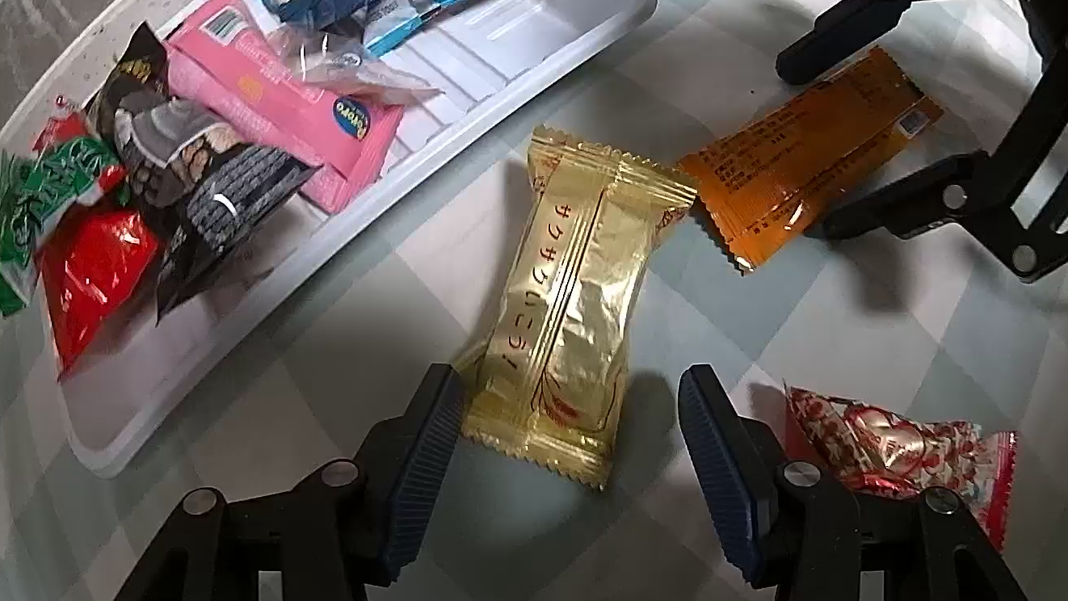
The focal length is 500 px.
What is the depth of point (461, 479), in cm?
12.7
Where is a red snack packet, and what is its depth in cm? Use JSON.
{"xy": [873, 448], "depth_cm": 10.3}
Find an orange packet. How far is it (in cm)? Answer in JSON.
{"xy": [770, 178], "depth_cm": 15.6}
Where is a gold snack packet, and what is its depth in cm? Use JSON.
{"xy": [550, 376], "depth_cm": 12.4}
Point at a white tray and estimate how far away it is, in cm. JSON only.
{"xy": [514, 40], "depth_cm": 19.3}
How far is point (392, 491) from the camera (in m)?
0.074
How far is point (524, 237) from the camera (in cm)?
13.2
